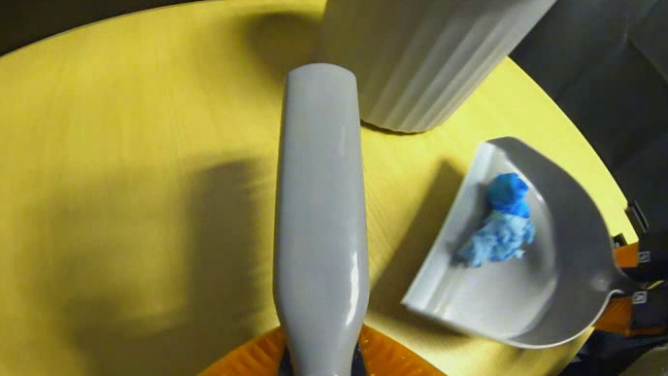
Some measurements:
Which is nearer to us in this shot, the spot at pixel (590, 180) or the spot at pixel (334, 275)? the spot at pixel (334, 275)
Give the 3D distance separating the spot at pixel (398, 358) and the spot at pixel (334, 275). ~4.9 cm
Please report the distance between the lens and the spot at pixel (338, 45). ~27.6 cm
